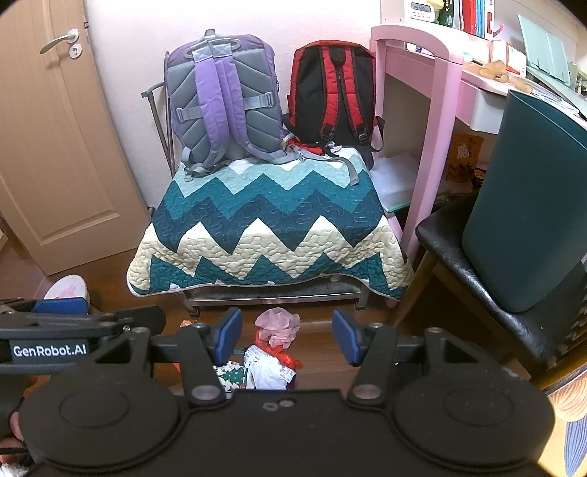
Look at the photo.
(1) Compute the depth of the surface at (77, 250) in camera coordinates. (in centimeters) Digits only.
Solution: 107.1
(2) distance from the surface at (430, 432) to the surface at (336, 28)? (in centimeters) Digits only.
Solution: 95.2
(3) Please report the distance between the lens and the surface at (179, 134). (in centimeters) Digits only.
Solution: 74.1
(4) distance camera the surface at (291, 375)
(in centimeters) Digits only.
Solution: 68.3
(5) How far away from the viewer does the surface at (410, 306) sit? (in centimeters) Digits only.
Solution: 62.5
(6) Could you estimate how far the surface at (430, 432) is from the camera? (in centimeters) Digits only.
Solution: 3.9
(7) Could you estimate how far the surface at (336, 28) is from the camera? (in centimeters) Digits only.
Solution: 64.6
